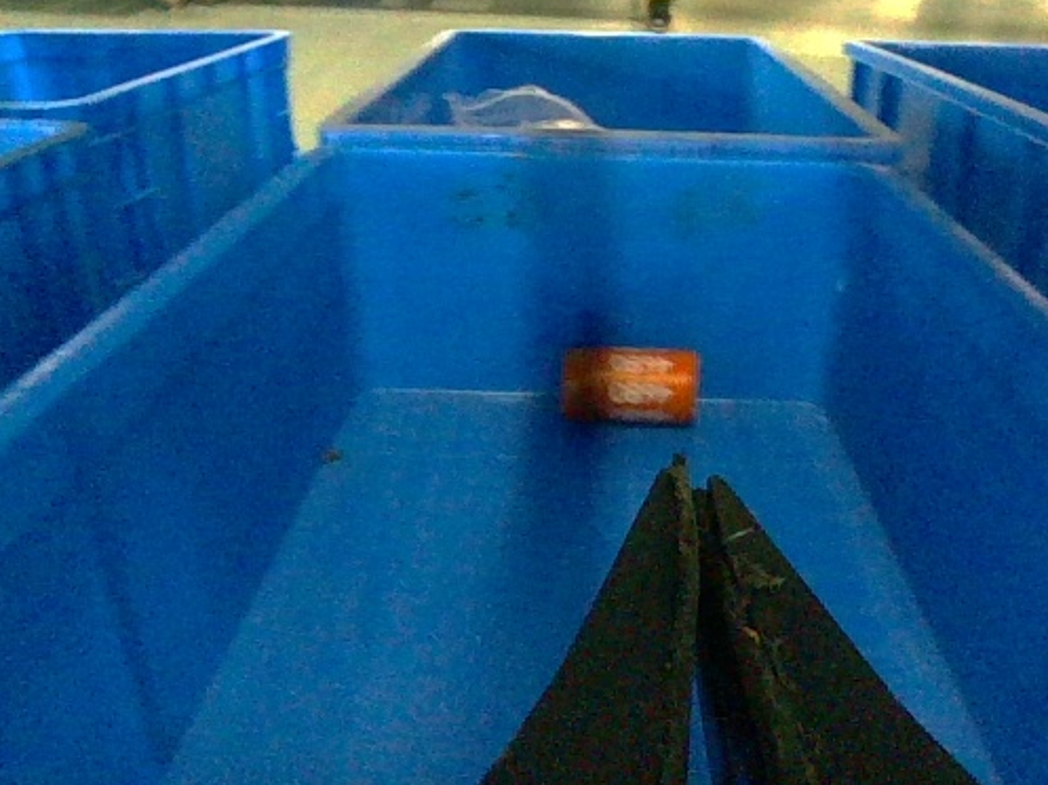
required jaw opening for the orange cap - 1.7in
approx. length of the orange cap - 3.1in
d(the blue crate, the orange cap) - 10.5in
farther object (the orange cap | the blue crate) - the orange cap
